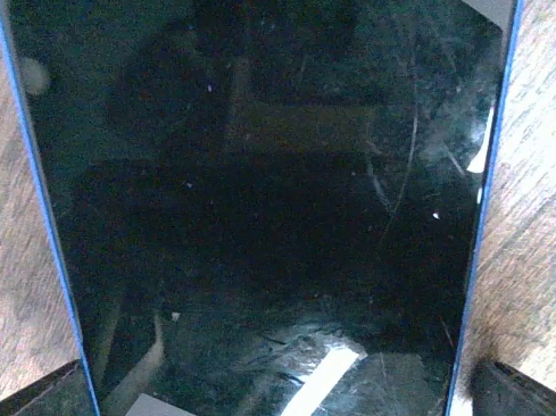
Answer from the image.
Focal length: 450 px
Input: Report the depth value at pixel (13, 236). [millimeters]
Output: About 84 mm
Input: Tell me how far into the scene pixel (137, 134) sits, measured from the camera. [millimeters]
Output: About 73 mm
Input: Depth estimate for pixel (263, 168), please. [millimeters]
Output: About 74 mm
